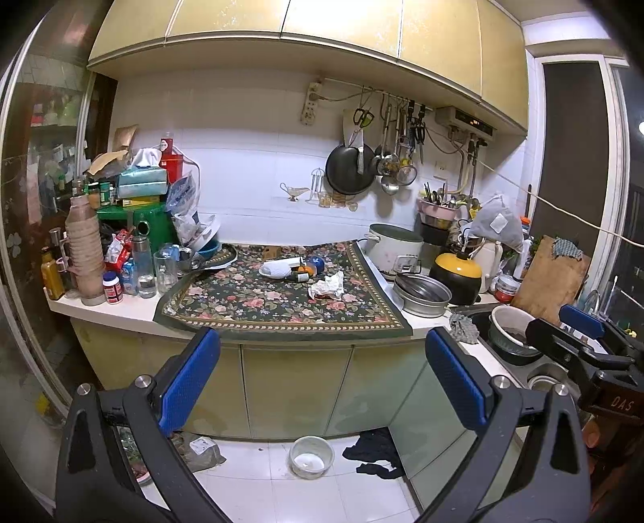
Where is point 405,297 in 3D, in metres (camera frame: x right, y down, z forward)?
(0.274, 0.127, 0.775)

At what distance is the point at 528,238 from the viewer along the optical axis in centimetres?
87.8

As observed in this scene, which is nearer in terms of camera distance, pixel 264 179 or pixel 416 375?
pixel 416 375

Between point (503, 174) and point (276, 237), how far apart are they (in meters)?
1.226

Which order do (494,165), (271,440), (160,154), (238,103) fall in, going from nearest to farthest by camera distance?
(160,154)
(238,103)
(271,440)
(494,165)

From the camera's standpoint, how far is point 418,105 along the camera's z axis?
0.893m

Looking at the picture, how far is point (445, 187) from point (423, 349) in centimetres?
74.6

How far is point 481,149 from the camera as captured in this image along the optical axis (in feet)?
3.500

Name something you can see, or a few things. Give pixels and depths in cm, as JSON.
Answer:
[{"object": "rice cooker", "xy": [393, 250], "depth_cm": 93.8}, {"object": "flowered cloth", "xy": [258, 306], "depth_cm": 70.2}, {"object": "white bowl", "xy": [311, 457], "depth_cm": 84.9}, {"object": "crumpled white tissue", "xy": [327, 287], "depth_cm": 78.5}, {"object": "white bottle", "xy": [278, 268], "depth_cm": 84.6}]

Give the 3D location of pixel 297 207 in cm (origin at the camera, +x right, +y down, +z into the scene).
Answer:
(-11.0, -22.6, 105.7)

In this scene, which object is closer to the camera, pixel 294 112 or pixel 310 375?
pixel 310 375

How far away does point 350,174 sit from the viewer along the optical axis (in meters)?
0.970

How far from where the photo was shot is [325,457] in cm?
81.7

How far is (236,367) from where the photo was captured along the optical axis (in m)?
0.655

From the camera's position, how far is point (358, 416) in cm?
89.7

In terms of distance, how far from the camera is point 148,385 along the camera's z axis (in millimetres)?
64

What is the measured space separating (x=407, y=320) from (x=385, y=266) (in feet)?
0.938

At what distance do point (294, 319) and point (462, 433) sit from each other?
65.1cm
